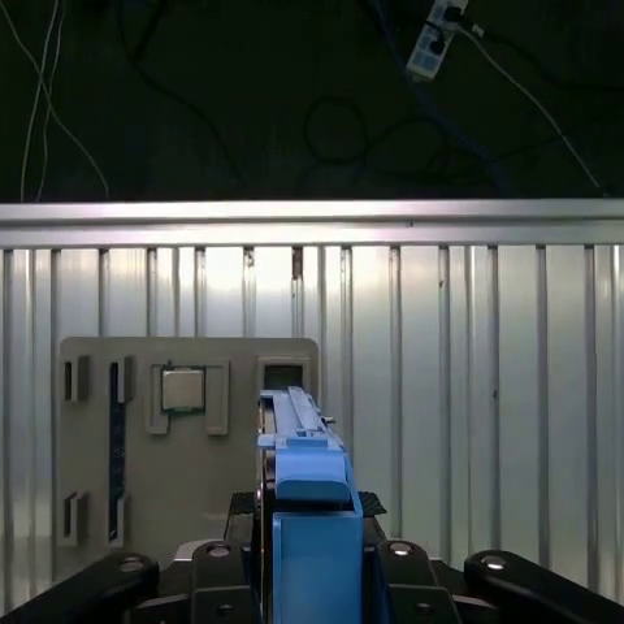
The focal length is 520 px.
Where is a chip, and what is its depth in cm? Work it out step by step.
Pixel: (180, 386)
Endpoints: (183, 368), (183, 412)
Apparent size = 412 − 368 = 44 px
Actual size ≈ 3.5 cm
Distance = focal length × actual size / apparent size = 520 × 3.5 / 44 = 41.4 cm
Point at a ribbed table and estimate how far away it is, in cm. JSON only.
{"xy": [505, 389], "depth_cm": 42.1}
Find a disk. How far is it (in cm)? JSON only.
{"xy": [310, 519], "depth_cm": 12.1}
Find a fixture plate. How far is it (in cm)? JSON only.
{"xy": [185, 442], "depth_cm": 41.3}
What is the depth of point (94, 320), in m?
0.425
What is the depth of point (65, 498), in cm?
39.6
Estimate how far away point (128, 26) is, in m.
1.275
